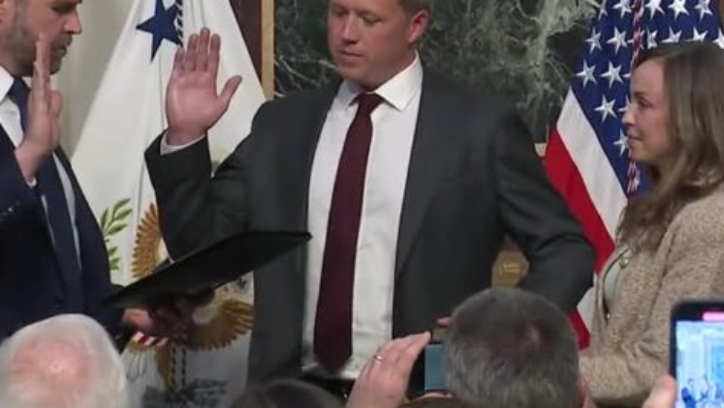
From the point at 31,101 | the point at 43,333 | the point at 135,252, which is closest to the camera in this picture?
the point at 43,333

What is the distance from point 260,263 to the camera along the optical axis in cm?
416

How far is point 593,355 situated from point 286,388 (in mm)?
1928

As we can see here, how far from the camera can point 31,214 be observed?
14.0ft

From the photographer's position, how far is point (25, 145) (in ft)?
13.9

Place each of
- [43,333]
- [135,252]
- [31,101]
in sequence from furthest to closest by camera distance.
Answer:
[135,252]
[31,101]
[43,333]

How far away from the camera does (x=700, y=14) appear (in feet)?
18.1

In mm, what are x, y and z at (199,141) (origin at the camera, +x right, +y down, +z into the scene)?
(-288, -111, 4451)

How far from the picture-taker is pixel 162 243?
5.43 meters

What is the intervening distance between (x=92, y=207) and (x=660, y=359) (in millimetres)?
1574

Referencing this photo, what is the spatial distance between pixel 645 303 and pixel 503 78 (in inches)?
64.5

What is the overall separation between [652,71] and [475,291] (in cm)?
51

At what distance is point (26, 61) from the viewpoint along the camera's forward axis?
173 inches

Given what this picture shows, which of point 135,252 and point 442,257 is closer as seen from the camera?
point 442,257

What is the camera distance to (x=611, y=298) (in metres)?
4.60

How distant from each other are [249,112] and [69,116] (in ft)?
1.50

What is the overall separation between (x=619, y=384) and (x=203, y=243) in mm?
793

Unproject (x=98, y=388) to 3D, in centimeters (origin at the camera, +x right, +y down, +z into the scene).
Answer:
(-31, 22, 297)

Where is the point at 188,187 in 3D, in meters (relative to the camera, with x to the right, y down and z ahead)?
(-0.31, -0.03, 4.47)

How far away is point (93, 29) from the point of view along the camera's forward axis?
18.8 feet

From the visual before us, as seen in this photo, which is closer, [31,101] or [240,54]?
[31,101]

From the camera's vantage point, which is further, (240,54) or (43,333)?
(240,54)

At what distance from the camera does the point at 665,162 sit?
4.48 m
